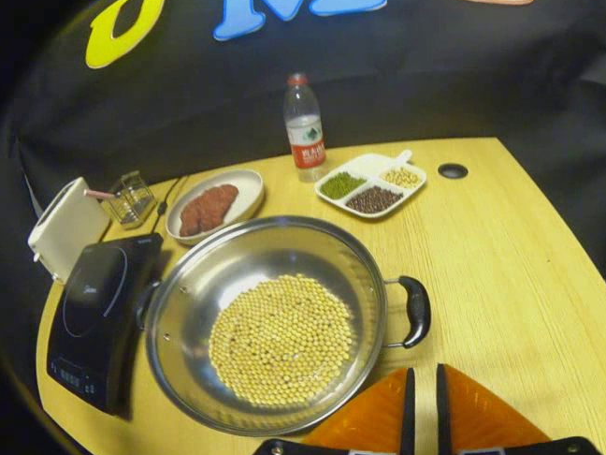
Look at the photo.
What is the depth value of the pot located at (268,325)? 32.8 cm
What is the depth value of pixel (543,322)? 22.9 cm
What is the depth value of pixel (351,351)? 27.4 cm
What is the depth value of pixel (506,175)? 44.8 cm
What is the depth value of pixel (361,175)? 53.1 cm
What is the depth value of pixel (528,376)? 19.3 cm
